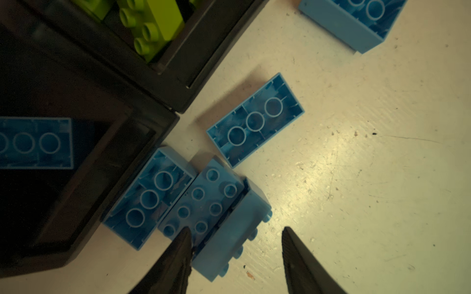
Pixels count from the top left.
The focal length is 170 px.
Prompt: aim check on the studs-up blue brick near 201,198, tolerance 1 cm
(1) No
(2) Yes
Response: (1)

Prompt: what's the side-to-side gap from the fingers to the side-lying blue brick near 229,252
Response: left 0.4 cm

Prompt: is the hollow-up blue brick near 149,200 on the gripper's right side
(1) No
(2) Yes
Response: (1)

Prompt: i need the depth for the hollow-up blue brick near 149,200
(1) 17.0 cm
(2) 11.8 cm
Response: (2)

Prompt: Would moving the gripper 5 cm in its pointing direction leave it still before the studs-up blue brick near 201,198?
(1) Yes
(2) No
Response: (2)

